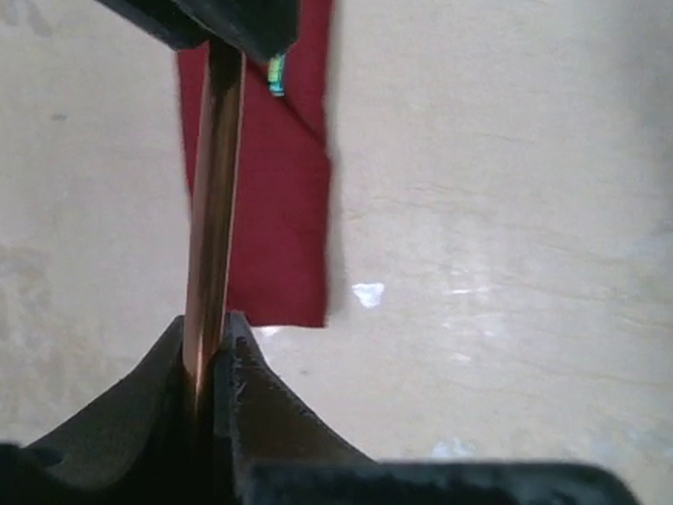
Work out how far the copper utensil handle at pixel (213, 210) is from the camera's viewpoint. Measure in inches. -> Estimated at 4.6 in.
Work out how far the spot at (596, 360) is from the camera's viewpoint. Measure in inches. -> Estimated at 15.3 in.
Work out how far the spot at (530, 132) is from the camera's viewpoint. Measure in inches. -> Estimated at 14.5 in.
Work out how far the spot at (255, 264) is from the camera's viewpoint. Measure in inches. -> Estimated at 15.1 in.
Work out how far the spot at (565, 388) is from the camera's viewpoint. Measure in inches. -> Estimated at 15.6 in.
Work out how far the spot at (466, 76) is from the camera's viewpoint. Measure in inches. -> Estimated at 14.4 in.
